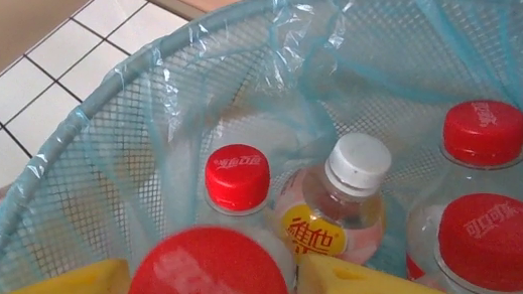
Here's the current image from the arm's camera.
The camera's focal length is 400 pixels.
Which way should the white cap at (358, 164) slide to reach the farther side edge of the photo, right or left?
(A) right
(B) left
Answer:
B
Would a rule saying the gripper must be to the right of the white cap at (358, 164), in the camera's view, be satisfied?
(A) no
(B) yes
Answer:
A
